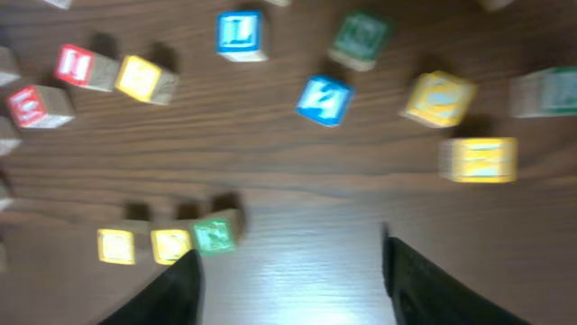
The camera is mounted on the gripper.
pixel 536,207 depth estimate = 22.3 cm
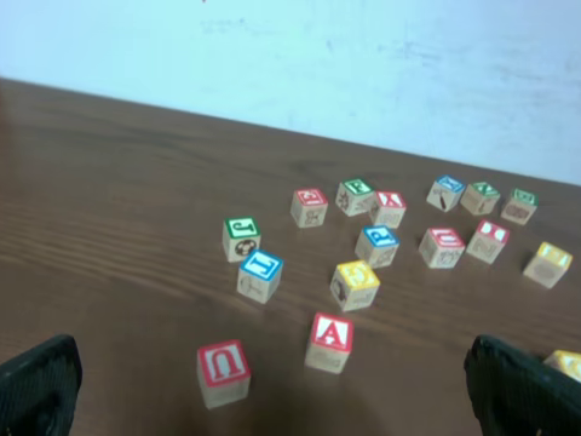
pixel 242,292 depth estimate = 35.3 cm
